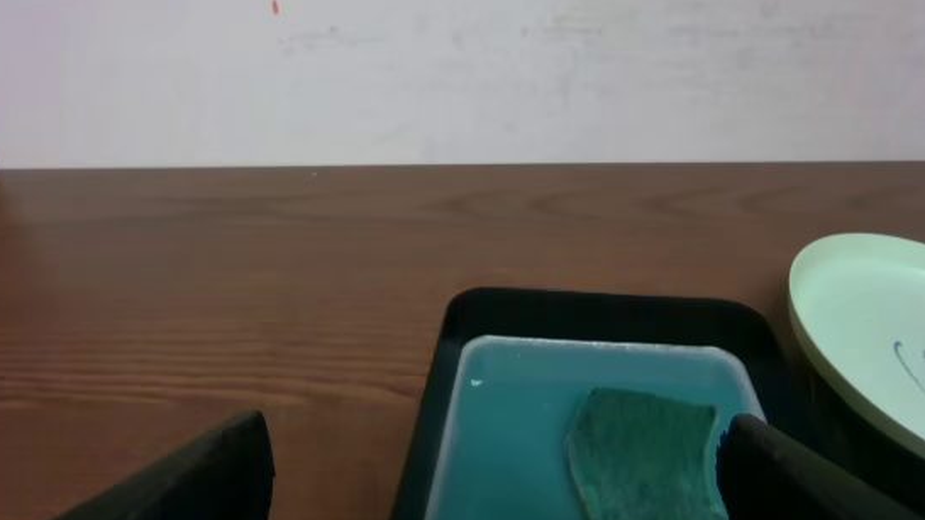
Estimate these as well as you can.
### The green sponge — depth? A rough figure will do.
The green sponge sits about 27 cm away.

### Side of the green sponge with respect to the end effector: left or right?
From what I can see, right.

